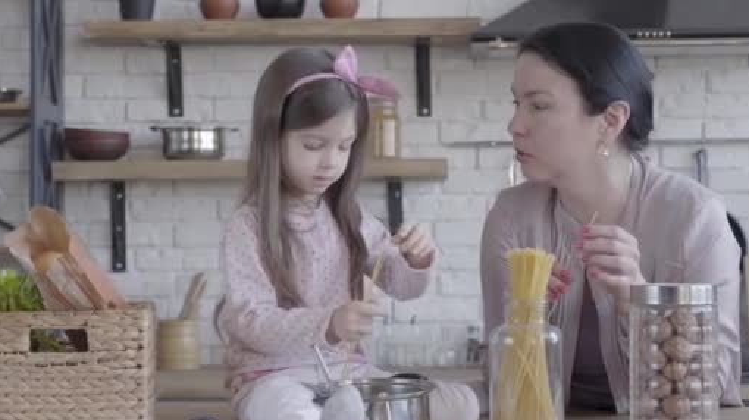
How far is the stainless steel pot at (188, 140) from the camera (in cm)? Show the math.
Opposite edges: (151, 129), (237, 130)
Actual span ≈ 29.0 cm
Span in pixels = sqrt((237 - 151)^2 + (130 - 129)^2) = 86 px
Focal length ≈ 1360 px
Distance from the camera = focal length * actual span / span in pixels = 1360 * 29.0 / 86 = 458.6 cm
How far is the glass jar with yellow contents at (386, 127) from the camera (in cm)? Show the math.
Opposite edges: (385, 98), (384, 157)
Actual span ≈ 20.0 cm
Span in pixels = sqrt((385 - 384)^2 + (157 - 98)^2) = 59 px
Distance from the camera = focal length * actual span / span in pixels = 1360 * 20.0 / 59 = 461.0 cm
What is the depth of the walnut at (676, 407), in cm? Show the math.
Opposite edges: (661, 406), (691, 406)
Actual span ≈ 3.8 cm
Span in pixels = 691 - 661 = 30 px
Distance from the camera = focal length * actual span / span in pixels = 1360 * 3.8 / 30 = 172.3 cm
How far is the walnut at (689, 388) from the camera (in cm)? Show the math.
Opposite edges: (675, 387), (703, 387)
Actual span ≈ 3.5 cm
Span in pixels = 703 - 675 = 28 px
Distance from the camera = focal length * actual span / span in pixels = 1360 * 3.5 / 28 = 170.0 cm
